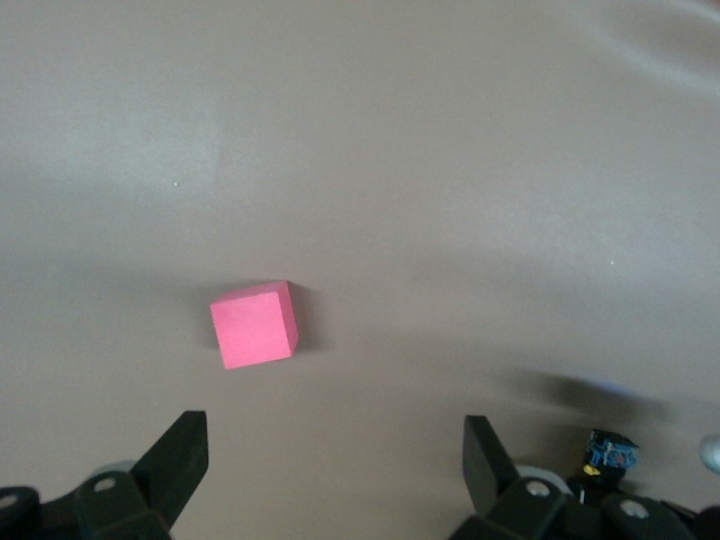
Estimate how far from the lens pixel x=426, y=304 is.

434 mm

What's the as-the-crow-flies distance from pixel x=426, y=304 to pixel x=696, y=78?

331 mm

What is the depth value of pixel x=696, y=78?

408 mm

